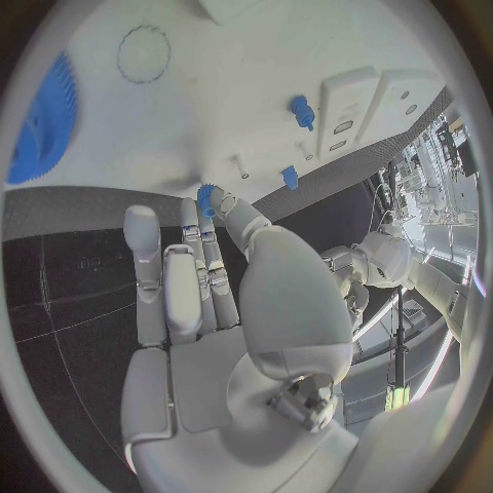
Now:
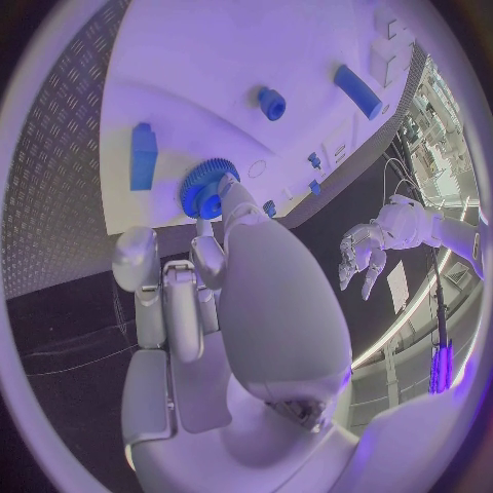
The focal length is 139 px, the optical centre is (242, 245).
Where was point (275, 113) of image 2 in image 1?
moved
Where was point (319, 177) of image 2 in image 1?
[301, 162]
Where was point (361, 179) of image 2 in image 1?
[339, 195]
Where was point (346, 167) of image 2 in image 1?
[333, 171]
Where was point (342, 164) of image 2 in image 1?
[332, 163]
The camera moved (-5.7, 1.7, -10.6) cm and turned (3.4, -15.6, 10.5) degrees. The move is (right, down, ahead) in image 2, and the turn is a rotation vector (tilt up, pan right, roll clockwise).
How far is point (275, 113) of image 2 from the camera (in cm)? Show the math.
Match in image 1: it moved, so can't triangulate
Depth by eye ≈ 6.4 cm
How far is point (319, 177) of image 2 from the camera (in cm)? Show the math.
Match in image 1: (301, 162)
Lens distortion: too large to triangulate
Depth by eye ≈ 27.5 cm
